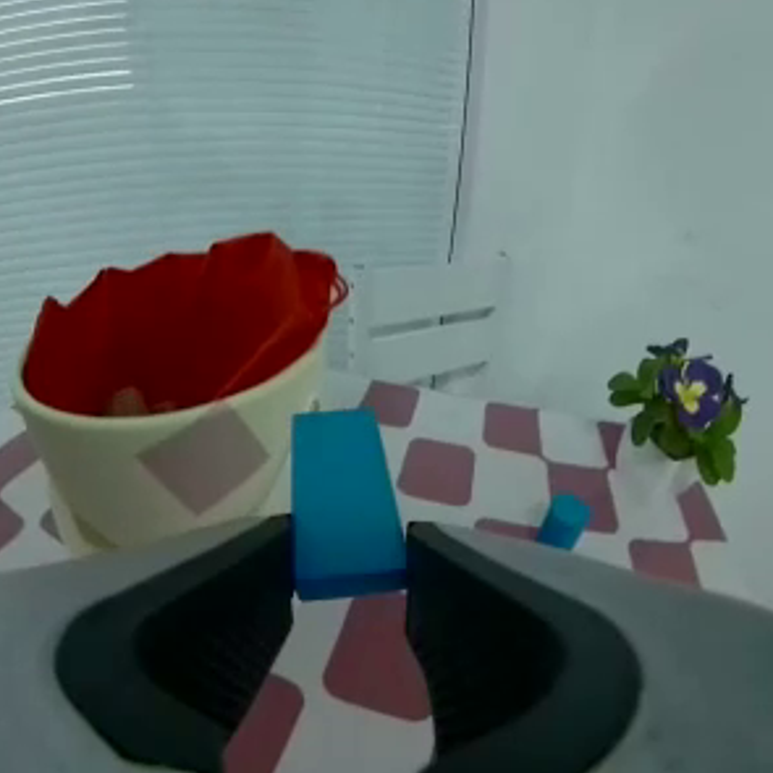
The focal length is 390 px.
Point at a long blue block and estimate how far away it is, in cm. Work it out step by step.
Position in the image: (344, 496)
Edge pixels: (291, 506), (396, 502)
Size in pixels = √((396 - 291)² + (506 - 502)²) = 105 px
Actual size ≈ 3.1 cm
Distance = focal length × actual size / size in pixels = 390 × 3.1 / 105 = 11.5 cm
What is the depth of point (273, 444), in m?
0.175
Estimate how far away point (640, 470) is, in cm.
32.1
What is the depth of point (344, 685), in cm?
19.7
